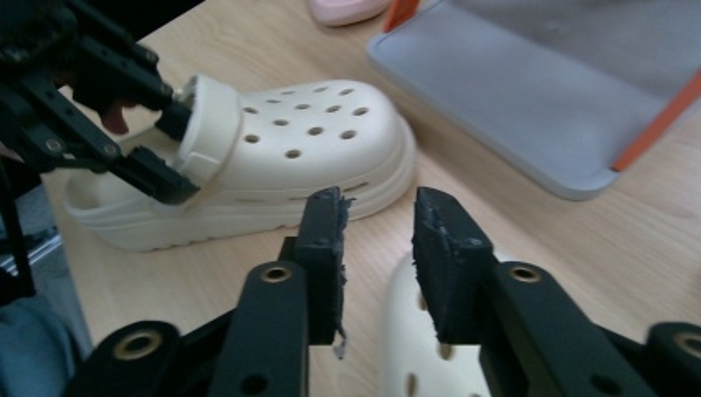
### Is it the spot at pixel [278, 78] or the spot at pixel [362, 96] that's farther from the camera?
the spot at pixel [278, 78]

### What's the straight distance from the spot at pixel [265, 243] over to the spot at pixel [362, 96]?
5.0 inches

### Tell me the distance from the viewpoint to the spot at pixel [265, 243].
10.5 inches

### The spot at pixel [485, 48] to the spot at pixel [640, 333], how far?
9.5 inches

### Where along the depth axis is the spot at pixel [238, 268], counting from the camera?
10.3 inches

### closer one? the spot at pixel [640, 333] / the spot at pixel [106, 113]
the spot at pixel [640, 333]

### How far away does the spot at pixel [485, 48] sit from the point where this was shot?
12.4 inches

